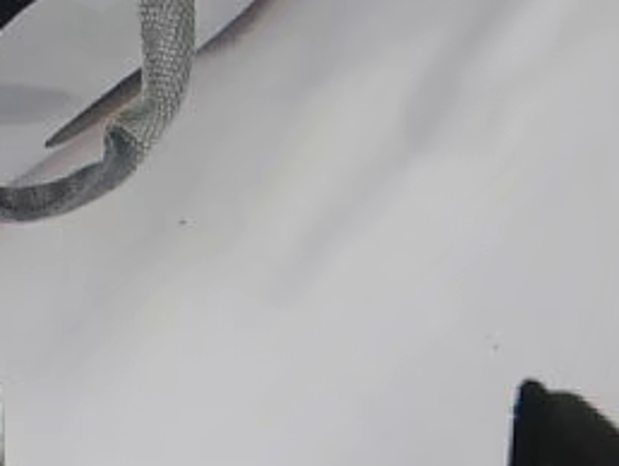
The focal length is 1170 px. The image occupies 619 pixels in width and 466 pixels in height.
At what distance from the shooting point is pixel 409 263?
17.07 inches

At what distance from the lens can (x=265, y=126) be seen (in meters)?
0.450

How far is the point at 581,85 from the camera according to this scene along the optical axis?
440 millimetres

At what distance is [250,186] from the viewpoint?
0.445 meters

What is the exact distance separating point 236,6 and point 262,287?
10.7cm

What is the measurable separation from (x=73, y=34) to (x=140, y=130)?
0.039m

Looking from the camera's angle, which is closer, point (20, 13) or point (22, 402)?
point (20, 13)

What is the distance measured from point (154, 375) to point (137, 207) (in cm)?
6.5

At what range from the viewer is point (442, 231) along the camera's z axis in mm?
434

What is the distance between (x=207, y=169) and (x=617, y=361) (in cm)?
16.5

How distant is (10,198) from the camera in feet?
1.194

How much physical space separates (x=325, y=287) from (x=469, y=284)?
5.2 cm

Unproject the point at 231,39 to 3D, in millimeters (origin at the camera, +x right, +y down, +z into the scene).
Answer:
(-31, -76, 458)

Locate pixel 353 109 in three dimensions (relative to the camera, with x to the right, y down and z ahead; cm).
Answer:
(1.7, -4.7, 44.7)

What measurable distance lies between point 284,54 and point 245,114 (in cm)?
2.8

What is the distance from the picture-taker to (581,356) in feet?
1.384

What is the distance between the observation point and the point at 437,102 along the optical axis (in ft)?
1.455

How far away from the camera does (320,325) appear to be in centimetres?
43.3

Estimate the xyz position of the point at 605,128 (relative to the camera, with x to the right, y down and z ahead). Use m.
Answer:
(0.108, -0.038, 0.436)

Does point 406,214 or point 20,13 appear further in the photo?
point 406,214
